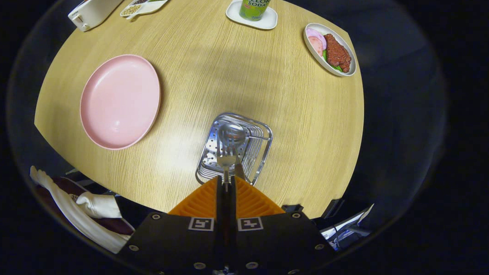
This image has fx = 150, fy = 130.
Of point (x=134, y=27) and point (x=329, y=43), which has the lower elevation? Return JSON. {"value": "point (x=134, y=27)"}
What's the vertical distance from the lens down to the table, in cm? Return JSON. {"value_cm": 25.3}
